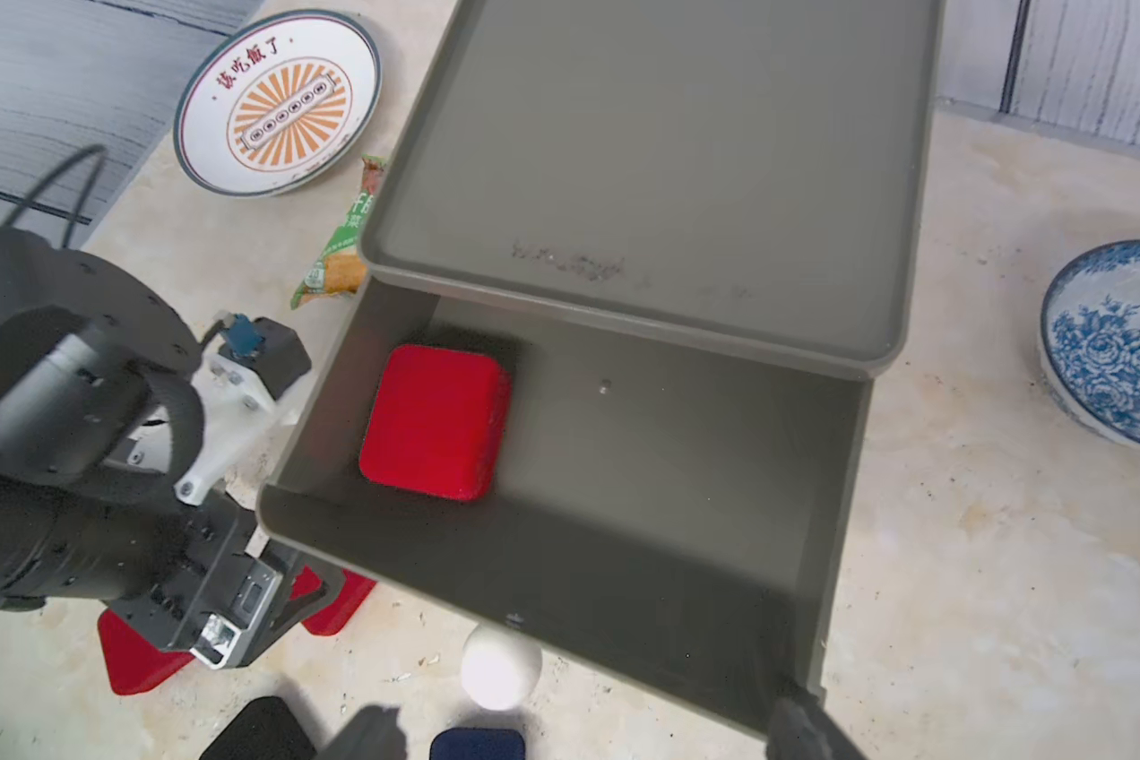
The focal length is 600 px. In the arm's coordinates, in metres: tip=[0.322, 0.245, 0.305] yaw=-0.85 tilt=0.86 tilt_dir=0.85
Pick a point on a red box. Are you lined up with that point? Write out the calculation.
Red box: at (434, 434)
Where the gripper would land if it went straight down: (639, 677)
Error right in the picture ≈ -0.083 m
Error up in the picture ≈ 0.080 m
Picture right, in the arm's axes = (cos(yaw), sin(yaw)) = (cos(-0.85), sin(-0.85)) = (0.660, -0.751)
Picture up, in the arm's axes = (-sin(yaw), cos(yaw)) = (0.751, 0.660)
Move = error right * picture right + error up * picture up = -0.083 * (0.660, -0.751) + 0.080 * (0.751, 0.660) = (0.005, 0.115) m
New position = tip + move = (0.322, 0.245) + (0.005, 0.115) = (0.327, 0.360) m
Distance to move = sqrt(0.005^2 + 0.115^2) = 0.115 m
Lined up (within 0.02 m)? 0.115 >= 0.02, so no
